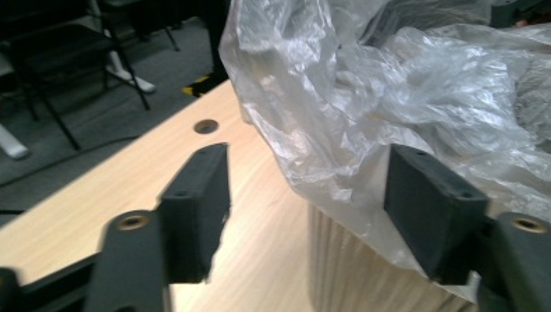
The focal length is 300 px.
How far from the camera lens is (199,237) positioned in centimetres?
7.5

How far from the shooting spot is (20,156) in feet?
4.87

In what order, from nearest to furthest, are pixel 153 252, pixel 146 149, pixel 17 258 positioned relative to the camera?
pixel 153 252, pixel 17 258, pixel 146 149

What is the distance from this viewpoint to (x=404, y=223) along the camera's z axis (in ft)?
0.30

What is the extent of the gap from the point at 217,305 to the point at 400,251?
0.938 ft

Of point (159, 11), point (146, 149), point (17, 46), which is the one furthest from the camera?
point (159, 11)

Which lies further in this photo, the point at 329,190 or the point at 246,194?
the point at 246,194

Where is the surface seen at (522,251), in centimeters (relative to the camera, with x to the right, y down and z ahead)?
(4.8, 1.9, 5.8)

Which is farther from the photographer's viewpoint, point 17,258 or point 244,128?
point 244,128

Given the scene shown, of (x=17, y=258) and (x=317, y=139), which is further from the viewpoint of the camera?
(x=17, y=258)

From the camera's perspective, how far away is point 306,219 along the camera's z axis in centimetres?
44.5

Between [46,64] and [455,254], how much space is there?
170.5cm

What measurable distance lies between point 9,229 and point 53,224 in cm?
6.0

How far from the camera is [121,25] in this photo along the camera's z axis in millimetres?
2535

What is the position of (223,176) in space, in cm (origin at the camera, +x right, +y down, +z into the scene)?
(-1.7, 0.6, 9.7)

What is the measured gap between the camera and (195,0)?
2.81 meters

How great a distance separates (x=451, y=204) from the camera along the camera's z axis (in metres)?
0.07

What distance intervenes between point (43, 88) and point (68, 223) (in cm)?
202.5

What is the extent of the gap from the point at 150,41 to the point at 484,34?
9.085 ft

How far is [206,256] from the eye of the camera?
0.264ft

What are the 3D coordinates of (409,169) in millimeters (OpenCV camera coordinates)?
(40, 4, 89)

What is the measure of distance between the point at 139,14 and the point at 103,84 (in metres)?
0.85

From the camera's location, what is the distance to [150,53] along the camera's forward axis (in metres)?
2.37
